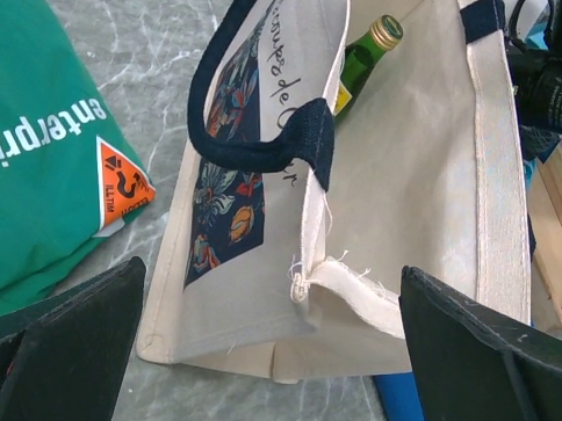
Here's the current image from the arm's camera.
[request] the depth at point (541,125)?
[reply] 13.7 inches or so.
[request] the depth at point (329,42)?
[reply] 9.1 inches or so.
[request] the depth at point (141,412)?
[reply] 13.5 inches or so.
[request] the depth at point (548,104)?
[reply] 13.2 inches or so.
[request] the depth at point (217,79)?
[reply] 13.8 inches or so.
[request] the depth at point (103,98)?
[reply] 17.0 inches or so.
